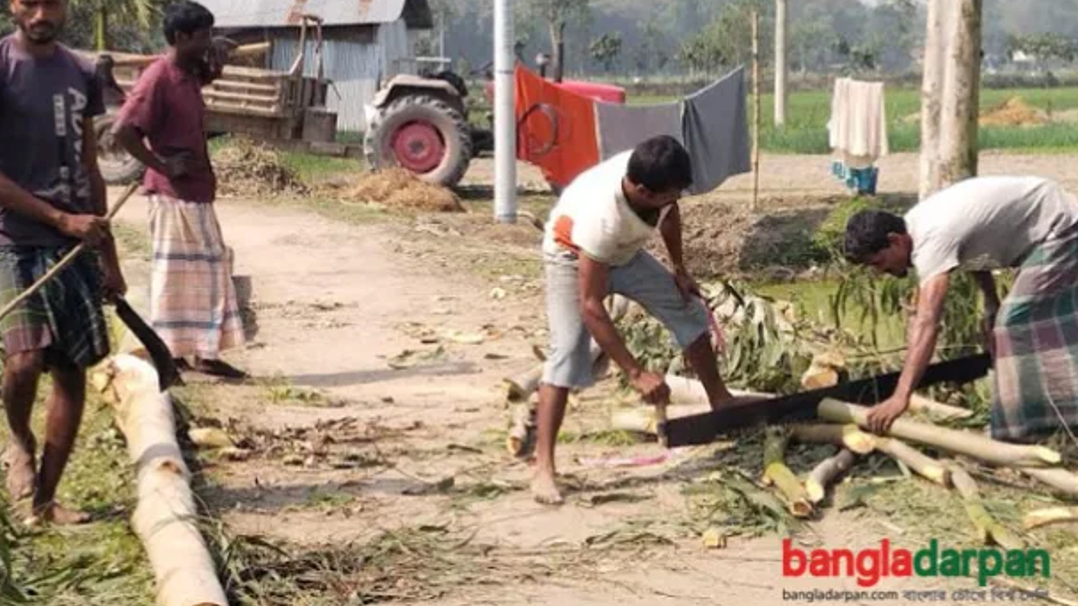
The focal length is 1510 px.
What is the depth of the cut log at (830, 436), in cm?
598.0
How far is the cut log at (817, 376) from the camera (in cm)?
679.7
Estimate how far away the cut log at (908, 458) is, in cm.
570.7
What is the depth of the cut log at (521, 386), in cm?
712.9
